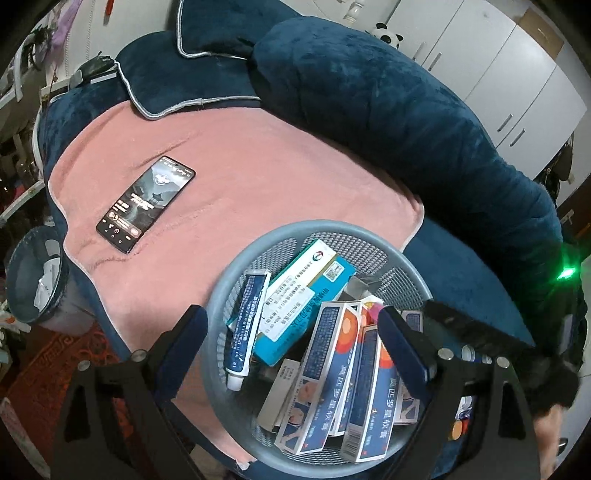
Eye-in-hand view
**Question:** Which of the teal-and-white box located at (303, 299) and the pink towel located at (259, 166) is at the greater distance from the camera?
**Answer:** the pink towel

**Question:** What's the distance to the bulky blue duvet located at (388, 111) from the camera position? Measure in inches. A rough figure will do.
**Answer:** 15 inches

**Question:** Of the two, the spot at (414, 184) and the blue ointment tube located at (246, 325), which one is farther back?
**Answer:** the spot at (414, 184)

